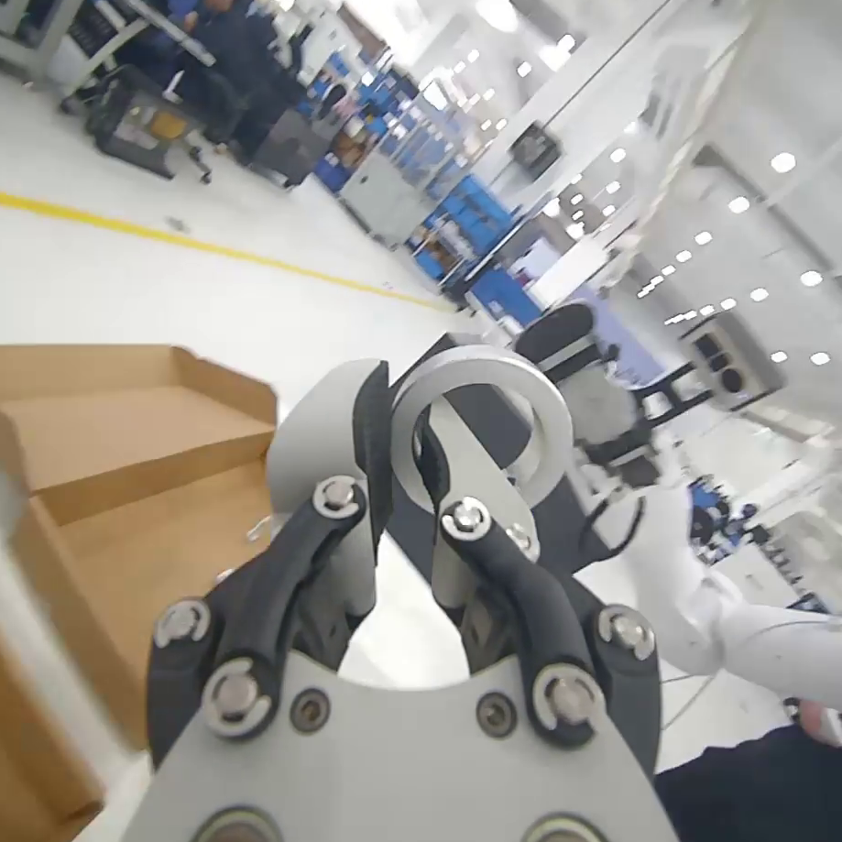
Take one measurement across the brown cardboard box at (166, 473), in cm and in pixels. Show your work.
True span ≈ 32.9 cm
Edge pixels: (17, 555), (276, 413)
Span in pixels = sqrt((276 - 17)^2 + (555 - 413)^2) = 295 px
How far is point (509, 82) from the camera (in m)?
6.392
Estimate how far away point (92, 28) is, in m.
2.242
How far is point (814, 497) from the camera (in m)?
6.004
